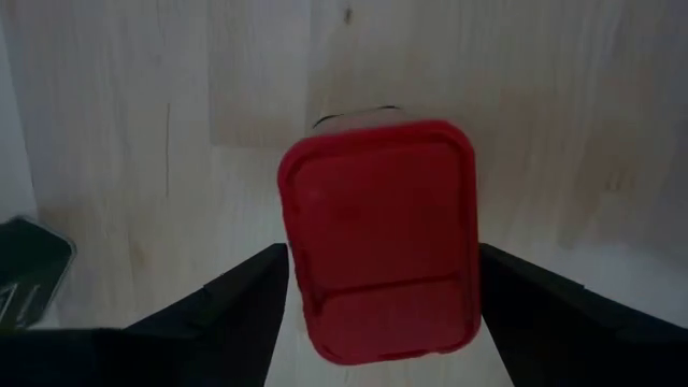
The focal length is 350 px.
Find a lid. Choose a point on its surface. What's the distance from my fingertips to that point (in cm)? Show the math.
Where the fingertips would meet: pixel (380, 253), depth ≈ 10.9 cm
Lid: pixel (378, 182), depth ≈ 8.0 cm
Ahead = object depth - fingertip depth = 8.0 - 10.9 = -2.9 cm
Right of the fingertips ≈ -0.3 cm
Down from the fingertips ≈ -2.1 cm
Total distance = sqrt(ahead^2 + right^2 + down^2) = sqrt((-2.9)^2 + (-0.3)^2 + (-2.1)^2) = 3.6 cm
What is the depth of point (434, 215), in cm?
8.3
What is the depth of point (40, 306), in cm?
17.6
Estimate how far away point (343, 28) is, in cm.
14.6
